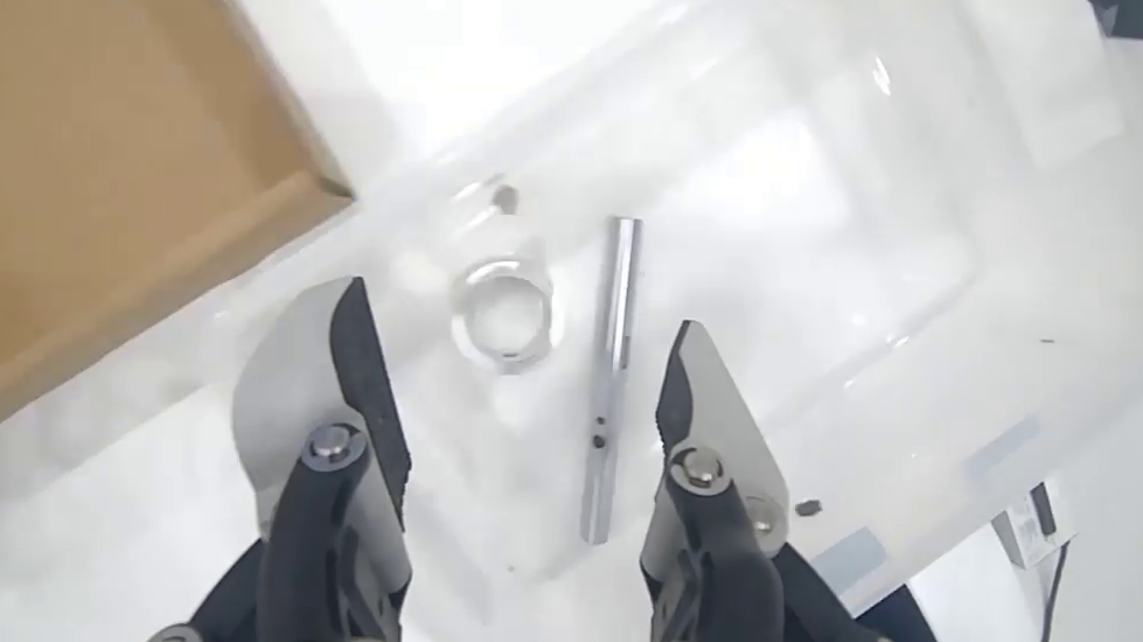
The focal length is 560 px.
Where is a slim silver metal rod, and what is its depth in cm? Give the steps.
Position in the image: (611, 376)
Edges: (593, 544), (626, 217)
Size in the image = √((626 − 593)² + (544 − 217)²) = 329 px
Physical size ≈ 15.6 cm
Depth = focal length × physical size / size in the image = 560 × 15.6 / 329 = 26.6 cm
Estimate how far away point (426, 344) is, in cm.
25.0
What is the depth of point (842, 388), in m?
0.275
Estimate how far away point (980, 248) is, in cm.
27.1
